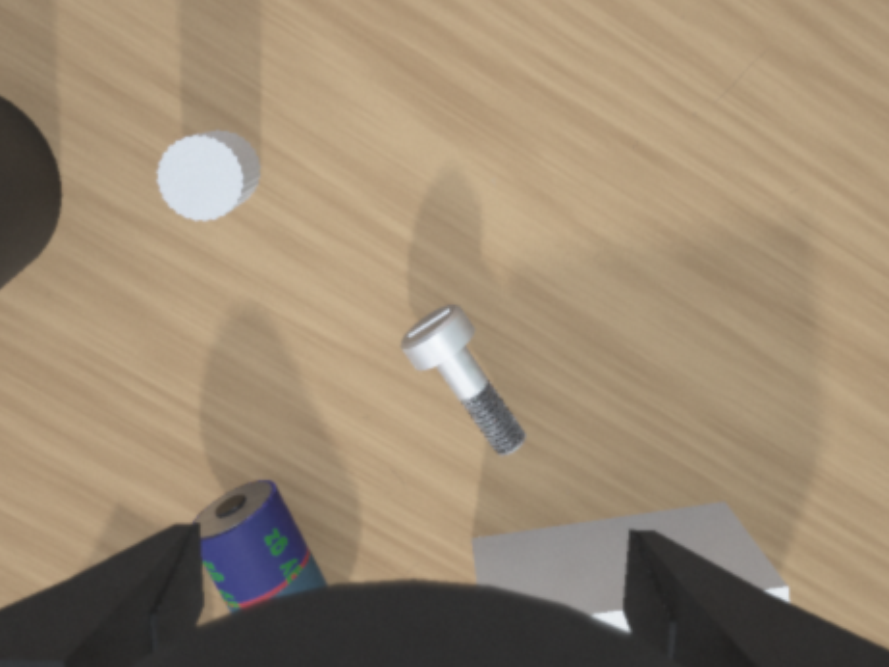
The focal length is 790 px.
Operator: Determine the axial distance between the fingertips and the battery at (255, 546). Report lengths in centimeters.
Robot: roughly 7.2 cm
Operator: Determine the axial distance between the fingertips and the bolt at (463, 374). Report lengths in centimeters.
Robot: roughly 8.4 cm
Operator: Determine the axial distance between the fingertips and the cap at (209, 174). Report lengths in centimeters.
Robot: roughly 7.7 cm
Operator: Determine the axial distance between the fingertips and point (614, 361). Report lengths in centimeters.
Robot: roughly 9.8 cm
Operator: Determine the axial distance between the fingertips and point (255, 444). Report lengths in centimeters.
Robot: roughly 9.7 cm
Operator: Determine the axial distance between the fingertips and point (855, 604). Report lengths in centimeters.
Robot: roughly 9.7 cm
